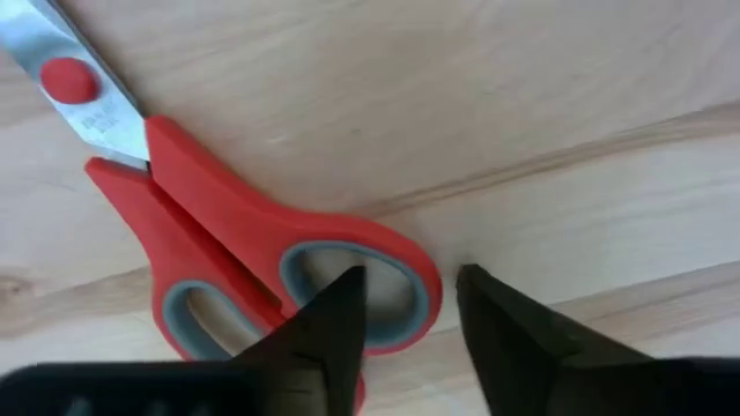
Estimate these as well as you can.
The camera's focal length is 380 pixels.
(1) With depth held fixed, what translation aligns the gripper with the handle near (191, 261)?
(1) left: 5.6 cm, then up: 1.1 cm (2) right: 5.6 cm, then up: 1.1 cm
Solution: 1
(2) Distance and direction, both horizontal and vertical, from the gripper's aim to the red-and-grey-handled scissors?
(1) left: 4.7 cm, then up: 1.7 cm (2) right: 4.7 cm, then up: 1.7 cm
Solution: 1
